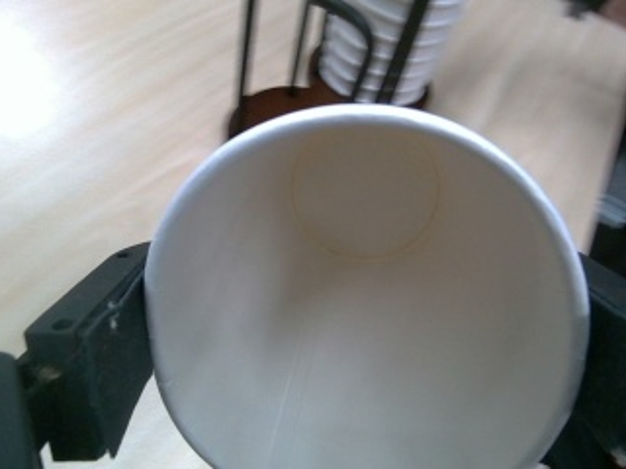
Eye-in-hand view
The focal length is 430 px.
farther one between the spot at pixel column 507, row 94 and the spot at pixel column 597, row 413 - The spot at pixel column 507, row 94
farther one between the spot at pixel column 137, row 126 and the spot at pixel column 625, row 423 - The spot at pixel column 137, row 126
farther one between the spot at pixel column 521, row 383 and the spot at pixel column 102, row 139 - The spot at pixel column 102, row 139
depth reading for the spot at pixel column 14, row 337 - 200 mm
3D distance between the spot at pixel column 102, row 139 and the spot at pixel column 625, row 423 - 293 mm
